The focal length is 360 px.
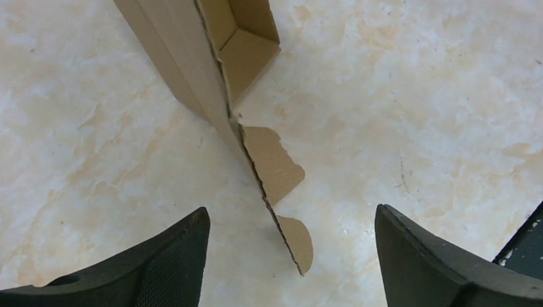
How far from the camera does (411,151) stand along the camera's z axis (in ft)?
0.995

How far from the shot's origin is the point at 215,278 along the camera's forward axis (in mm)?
263

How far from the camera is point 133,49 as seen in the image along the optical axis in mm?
338

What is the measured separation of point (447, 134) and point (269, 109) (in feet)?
0.525

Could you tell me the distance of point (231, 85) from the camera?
325mm

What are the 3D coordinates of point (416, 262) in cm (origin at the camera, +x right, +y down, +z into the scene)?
(4.0, 3.0, 9.4)

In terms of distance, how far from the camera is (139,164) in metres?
0.296

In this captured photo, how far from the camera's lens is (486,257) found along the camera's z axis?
27.0cm

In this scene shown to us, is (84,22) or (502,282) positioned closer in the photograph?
(502,282)

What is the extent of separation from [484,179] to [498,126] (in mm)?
57

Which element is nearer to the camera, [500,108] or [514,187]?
[514,187]

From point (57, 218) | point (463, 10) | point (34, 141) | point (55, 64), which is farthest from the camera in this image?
point (463, 10)

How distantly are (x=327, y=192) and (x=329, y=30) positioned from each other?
6.47 inches

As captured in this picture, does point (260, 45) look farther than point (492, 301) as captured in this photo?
Yes

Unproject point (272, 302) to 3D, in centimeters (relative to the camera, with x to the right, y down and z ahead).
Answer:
(0.1, 10.9, 25.7)

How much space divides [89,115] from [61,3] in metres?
0.128

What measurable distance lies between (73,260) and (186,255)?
204 mm

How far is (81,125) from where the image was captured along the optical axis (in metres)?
0.308

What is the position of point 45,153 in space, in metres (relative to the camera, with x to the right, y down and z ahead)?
(-0.182, 0.000, 0.298)

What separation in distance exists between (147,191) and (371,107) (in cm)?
20.4

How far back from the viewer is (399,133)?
0.310 metres

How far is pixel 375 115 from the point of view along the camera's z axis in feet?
1.037

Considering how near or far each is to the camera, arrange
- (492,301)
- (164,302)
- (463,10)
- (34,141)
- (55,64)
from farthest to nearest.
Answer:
(463,10) > (55,64) > (34,141) > (164,302) > (492,301)
